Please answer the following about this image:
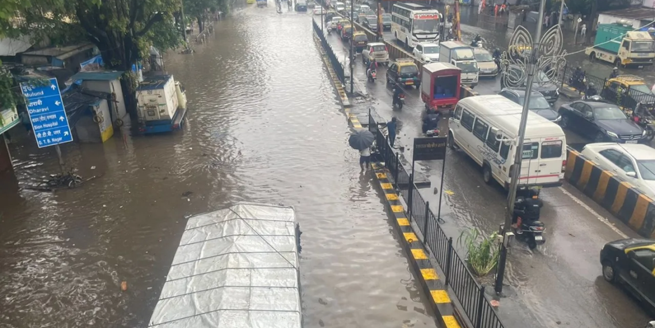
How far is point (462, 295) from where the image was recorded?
822cm

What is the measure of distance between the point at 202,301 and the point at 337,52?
103 ft

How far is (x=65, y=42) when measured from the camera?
20.5m

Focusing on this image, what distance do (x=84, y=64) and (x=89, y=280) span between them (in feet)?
45.3

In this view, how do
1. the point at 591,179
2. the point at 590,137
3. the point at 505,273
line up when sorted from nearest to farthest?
1. the point at 505,273
2. the point at 591,179
3. the point at 590,137

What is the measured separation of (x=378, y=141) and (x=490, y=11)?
151ft

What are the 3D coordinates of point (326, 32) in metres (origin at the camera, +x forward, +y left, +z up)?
(46.28, 0.09, 13.46)

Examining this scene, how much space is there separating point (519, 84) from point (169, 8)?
14222mm

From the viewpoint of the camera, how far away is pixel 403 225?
11172 mm

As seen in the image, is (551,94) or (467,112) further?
(551,94)

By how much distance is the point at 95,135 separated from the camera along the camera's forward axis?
17.0 meters

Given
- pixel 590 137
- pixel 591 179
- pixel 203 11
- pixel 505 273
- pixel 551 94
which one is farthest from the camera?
pixel 203 11

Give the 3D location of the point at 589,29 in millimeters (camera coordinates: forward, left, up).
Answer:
(35406, -20578, 10526)

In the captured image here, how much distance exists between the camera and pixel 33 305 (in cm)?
880

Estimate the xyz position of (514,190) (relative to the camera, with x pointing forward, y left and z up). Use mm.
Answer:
(8133, -3370, -481)

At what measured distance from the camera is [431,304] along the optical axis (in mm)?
8602

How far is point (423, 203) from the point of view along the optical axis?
10.8 m

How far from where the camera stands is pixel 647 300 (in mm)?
7941

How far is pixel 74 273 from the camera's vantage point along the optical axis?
971cm

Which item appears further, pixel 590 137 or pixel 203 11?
pixel 203 11

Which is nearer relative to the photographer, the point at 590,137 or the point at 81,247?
the point at 81,247

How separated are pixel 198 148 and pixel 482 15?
46.6 metres

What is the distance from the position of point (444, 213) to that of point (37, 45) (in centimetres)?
1929
